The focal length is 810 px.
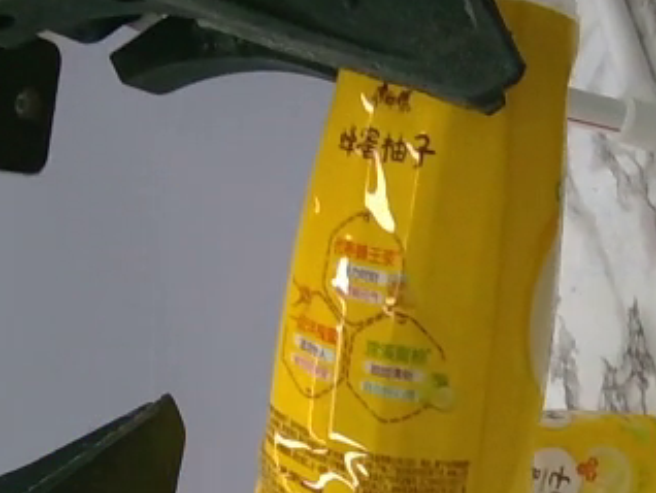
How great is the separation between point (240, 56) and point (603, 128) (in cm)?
39.7

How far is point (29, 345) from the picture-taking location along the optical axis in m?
0.778

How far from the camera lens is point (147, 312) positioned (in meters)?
0.824

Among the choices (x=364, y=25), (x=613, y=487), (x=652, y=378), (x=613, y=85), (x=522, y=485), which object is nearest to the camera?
(x=364, y=25)

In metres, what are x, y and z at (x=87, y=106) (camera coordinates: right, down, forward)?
(-0.237, -0.138, 0.877)

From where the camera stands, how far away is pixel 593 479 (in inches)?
19.21

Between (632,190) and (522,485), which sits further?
(632,190)

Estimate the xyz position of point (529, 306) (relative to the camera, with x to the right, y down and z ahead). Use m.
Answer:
(0.044, 0.013, 0.173)

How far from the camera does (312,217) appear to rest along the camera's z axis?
0.604 ft

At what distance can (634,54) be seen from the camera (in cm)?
61.1

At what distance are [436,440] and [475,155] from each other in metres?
0.061

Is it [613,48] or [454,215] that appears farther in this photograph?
[613,48]

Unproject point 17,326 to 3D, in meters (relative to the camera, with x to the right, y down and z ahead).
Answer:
(-0.278, 0.075, 0.780)

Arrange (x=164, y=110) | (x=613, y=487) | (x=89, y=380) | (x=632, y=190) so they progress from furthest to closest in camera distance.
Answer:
(x=164, y=110), (x=89, y=380), (x=632, y=190), (x=613, y=487)

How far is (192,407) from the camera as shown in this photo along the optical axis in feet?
2.642

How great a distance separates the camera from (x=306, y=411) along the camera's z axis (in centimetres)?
18.4

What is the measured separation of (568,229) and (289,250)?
0.324m

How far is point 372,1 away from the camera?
0.535 ft

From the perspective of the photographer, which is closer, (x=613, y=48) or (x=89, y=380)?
(x=613, y=48)

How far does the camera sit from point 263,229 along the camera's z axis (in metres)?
0.895

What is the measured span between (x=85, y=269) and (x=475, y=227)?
70.2 centimetres

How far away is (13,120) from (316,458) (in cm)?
13.9

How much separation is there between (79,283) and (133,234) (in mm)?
73
